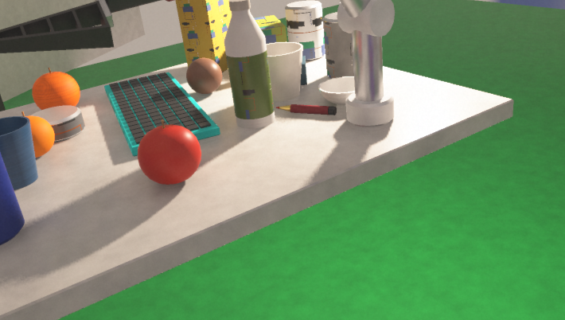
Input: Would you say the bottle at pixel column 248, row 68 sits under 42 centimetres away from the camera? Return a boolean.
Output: false
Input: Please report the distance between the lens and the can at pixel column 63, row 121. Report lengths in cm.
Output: That's 87.1 centimetres.
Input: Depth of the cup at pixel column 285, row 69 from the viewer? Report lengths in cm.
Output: 90.9 centimetres, roughly.
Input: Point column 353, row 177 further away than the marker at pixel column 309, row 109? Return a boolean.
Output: false
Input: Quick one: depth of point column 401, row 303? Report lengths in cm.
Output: Point column 401, row 303 sits about 177.3 centimetres away.
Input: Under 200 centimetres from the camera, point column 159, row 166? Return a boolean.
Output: true
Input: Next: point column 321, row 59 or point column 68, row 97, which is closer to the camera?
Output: I'd say point column 68, row 97.
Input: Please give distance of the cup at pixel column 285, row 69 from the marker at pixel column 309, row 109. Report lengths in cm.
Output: Around 9.0 centimetres.
